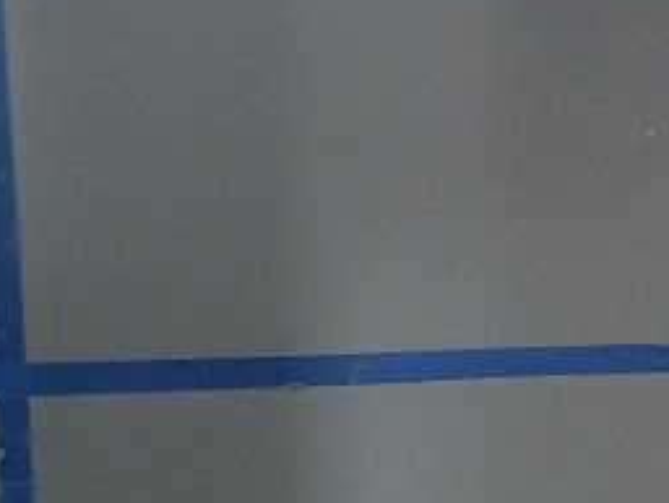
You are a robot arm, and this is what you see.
viewer distance to the point at (55, 400) ... 36.8 centimetres
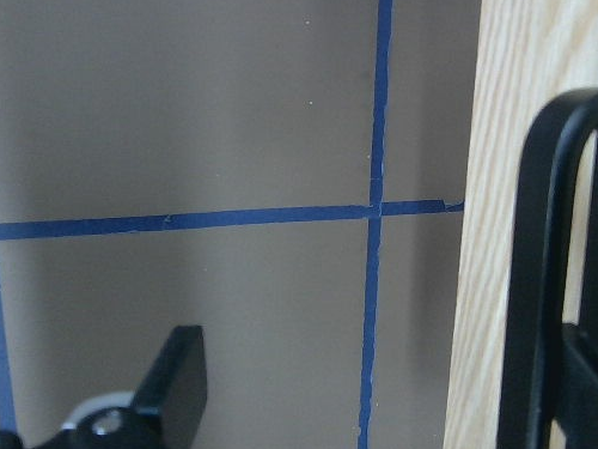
viewer distance to the point at (406, 184) ... 38.9 centimetres
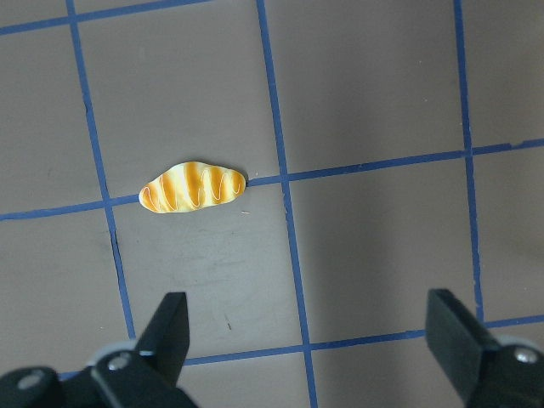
viewer distance to the point at (484, 83) ... 50.0 centimetres
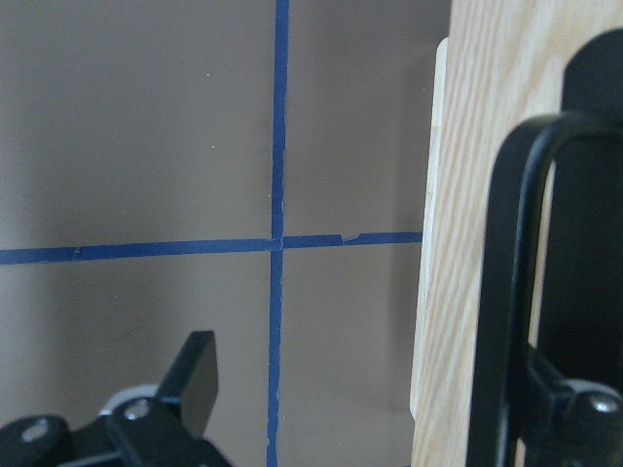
viewer distance to the point at (513, 425) ... 12.0 centimetres
